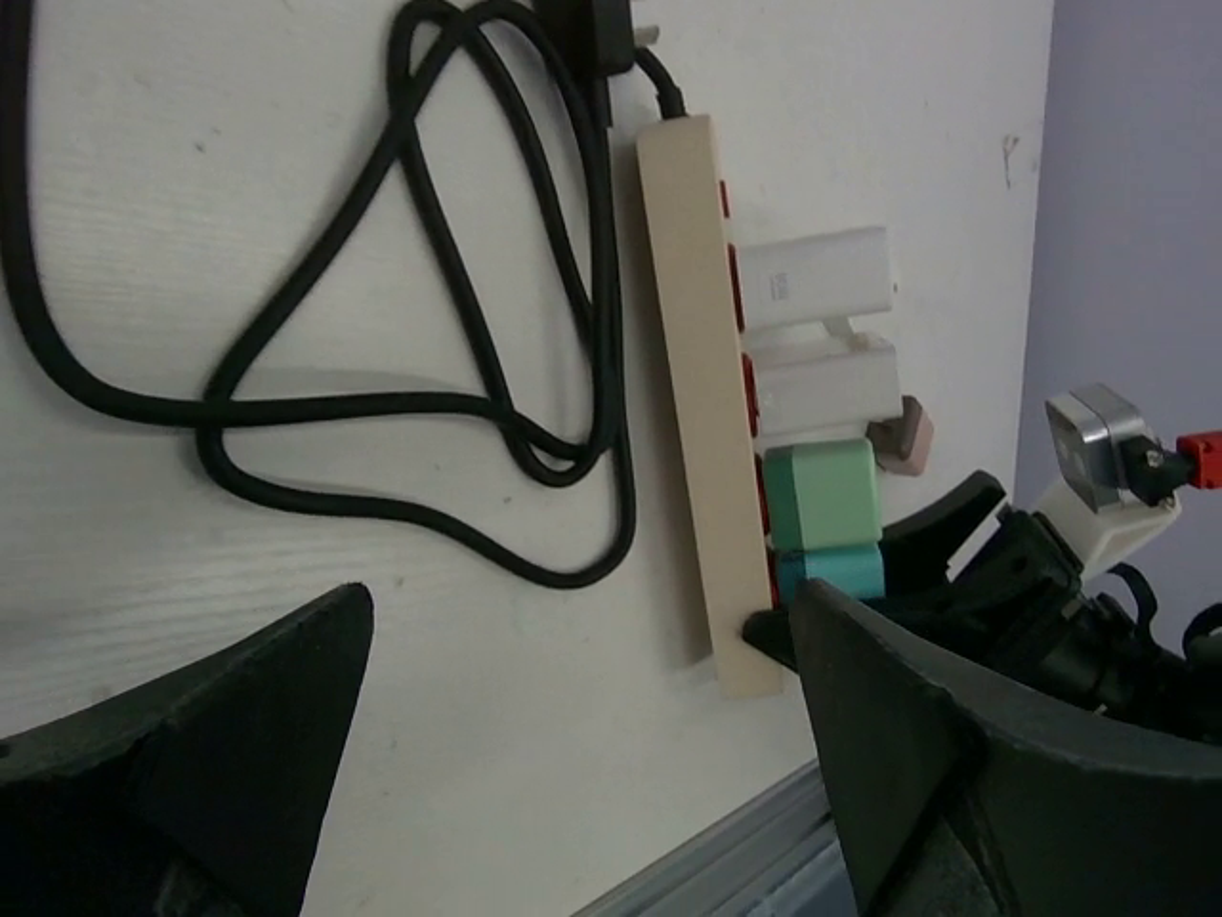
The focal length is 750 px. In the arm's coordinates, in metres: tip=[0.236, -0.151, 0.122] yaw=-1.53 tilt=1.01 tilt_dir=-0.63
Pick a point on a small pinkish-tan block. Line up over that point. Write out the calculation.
Small pinkish-tan block: pixel (915, 436)
Where the gripper would land: (340, 515)
Gap right in the picture ≈ 0.370 m
Gap up in the picture ≈ 0.006 m
Picture right, in the arm's axes = (cos(yaw), sin(yaw)) = (cos(-1.53), sin(-1.53)) = (0.041, -0.999)
Picture up, in the arm's axes = (-sin(yaw), cos(yaw)) = (0.999, 0.041)
Move = gap right × picture right + gap up × picture up = 0.370 × (0.041, -0.999) + 0.006 × (0.999, 0.041) = (0.021, -0.369) m
New position = tip + move = (0.236, -0.151) + (0.021, -0.369) = (0.257, -0.520) m
Distance to move = √(0.021² + (-0.369)²) = 0.370 m
Already lined up (within 0.02 m)? 0.370 ≥ 0.02, so no
